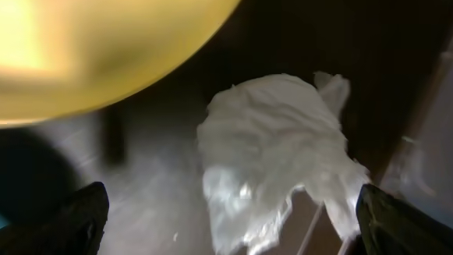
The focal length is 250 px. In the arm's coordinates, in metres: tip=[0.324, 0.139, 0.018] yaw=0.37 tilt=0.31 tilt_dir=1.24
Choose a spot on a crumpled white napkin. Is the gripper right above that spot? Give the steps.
Crumpled white napkin: at (270, 146)
Going straight down, the gripper lands at: (228, 206)
Offset right in the picture ≈ 0.016 m
Offset up in the picture ≈ 0.022 m
Picture right, in the arm's axes = (cos(yaw), sin(yaw)) = (cos(0.37), sin(0.37)) = (0.932, 0.362)
Picture up, in the arm's axes = (-sin(yaw), cos(yaw)) = (-0.362, 0.932)
Move = offset right · picture right + offset up · picture up = 0.016 · (0.932, 0.362) + 0.022 · (-0.362, 0.932) = (0.007, 0.026) m
Goal = tip + move = (0.324, 0.139) + (0.007, 0.026) = (0.331, 0.165) m
Distance to move = √(0.007² + 0.026²) = 0.027 m
Lined up (within 0.02 m)? 0.027 ≥ 0.02, so no
